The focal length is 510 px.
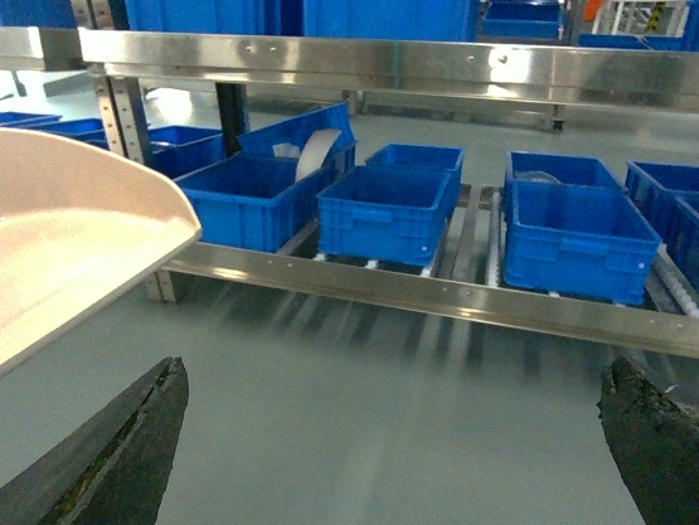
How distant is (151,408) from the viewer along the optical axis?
0.271 feet

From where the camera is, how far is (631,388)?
0.294 feet

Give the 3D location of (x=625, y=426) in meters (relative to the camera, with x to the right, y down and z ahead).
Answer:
(0.050, 0.030, 0.091)

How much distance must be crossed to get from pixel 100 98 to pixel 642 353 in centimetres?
171.7

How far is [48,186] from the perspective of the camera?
31.9 cm

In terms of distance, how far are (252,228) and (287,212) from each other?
0.112m

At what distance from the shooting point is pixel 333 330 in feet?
5.301

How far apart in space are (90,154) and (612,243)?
1.104 m

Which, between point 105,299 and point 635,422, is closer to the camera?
point 635,422

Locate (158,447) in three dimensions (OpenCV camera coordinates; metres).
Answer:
(-0.033, 0.032, 0.086)

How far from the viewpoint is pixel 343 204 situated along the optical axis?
130.3 cm

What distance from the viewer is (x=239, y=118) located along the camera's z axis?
190.3cm

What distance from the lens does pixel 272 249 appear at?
53.05 inches

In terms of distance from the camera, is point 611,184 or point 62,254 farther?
point 611,184

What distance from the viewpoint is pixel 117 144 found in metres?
1.416

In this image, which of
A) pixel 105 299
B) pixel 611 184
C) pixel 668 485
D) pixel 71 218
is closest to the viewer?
pixel 668 485

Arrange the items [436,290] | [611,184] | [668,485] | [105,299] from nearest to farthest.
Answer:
[668,485], [105,299], [436,290], [611,184]

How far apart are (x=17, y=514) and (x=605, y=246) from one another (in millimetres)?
1234

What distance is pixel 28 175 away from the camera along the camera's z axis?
1.031ft

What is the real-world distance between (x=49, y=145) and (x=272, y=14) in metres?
0.961

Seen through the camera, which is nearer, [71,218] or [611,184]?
[71,218]

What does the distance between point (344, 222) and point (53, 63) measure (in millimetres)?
814

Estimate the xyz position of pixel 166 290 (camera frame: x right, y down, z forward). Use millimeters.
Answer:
(-606, 93, 1666)
